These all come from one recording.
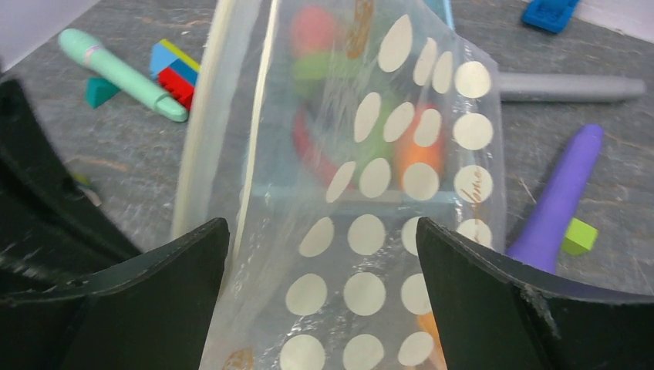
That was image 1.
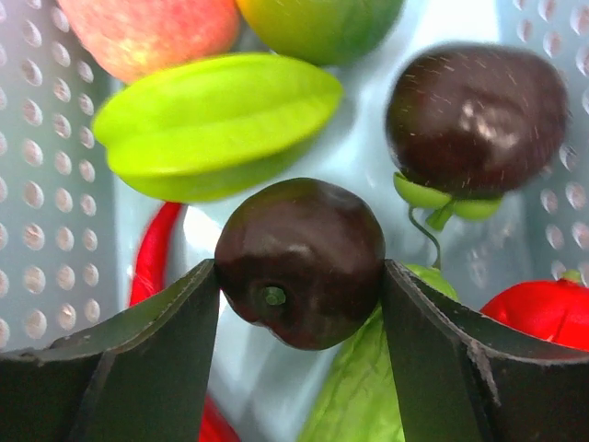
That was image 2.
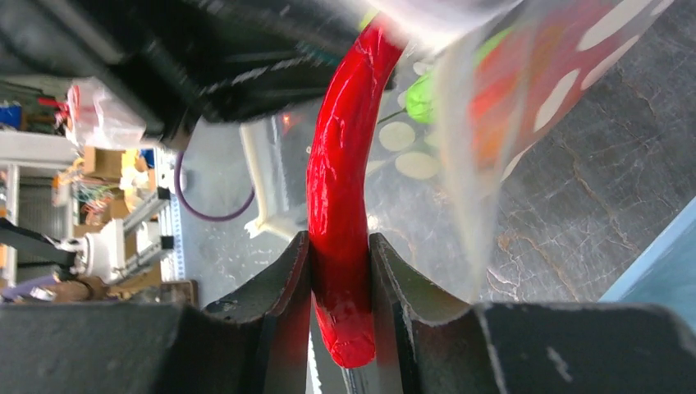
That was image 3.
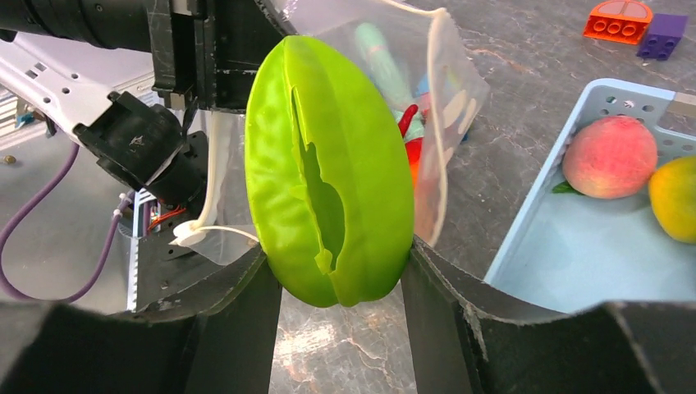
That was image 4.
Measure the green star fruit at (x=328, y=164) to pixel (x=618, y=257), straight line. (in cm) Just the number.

34.1

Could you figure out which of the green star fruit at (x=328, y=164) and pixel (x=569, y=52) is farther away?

pixel (x=569, y=52)

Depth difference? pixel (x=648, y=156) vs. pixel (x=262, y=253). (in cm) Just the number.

18.9

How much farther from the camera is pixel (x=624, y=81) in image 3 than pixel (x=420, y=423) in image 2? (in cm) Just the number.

13.7

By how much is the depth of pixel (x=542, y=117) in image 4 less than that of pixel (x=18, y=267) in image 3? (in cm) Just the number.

246.1

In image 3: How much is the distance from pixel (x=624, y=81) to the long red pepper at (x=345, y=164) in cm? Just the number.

23.2

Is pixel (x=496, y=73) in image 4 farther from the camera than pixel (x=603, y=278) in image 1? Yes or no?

yes

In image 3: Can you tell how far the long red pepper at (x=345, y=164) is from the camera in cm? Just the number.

11.5

